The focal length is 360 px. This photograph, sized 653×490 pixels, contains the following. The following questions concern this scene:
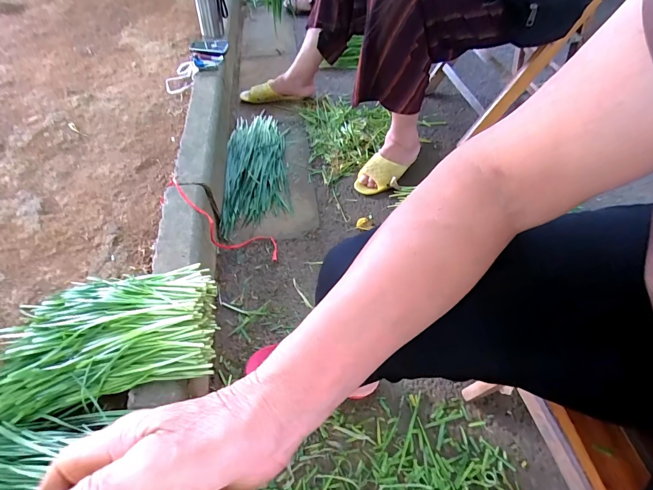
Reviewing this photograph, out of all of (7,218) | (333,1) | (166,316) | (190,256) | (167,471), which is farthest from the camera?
(333,1)

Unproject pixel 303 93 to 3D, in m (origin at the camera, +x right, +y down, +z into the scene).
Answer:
(-0.081, -0.525, 1.245)

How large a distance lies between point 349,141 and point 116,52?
90.4 cm

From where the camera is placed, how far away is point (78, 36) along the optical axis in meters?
1.34

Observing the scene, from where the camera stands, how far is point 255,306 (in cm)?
81.2

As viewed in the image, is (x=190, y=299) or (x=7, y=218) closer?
(x=190, y=299)

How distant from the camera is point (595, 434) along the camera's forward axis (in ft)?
1.18

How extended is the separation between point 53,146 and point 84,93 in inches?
10.49

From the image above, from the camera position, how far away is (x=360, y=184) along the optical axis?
101.4cm

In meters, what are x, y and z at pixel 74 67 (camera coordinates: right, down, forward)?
(-0.852, -0.600, 1.217)

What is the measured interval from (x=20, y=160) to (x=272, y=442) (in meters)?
1.14

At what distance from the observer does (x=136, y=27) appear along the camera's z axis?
1.36m

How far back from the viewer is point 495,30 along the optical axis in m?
0.79

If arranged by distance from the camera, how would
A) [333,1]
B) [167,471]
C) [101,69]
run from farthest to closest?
[101,69]
[333,1]
[167,471]

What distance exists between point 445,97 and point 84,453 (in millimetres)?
1323

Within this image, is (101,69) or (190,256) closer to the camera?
(190,256)

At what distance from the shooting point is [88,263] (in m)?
0.77

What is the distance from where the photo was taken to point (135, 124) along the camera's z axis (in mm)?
1072

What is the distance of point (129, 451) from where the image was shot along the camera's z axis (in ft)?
0.56

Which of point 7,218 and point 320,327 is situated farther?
point 7,218

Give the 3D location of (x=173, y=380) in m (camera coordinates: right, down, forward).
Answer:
(-0.243, 0.215, 0.571)

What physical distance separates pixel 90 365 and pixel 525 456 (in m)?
0.73

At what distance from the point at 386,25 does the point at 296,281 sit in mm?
562
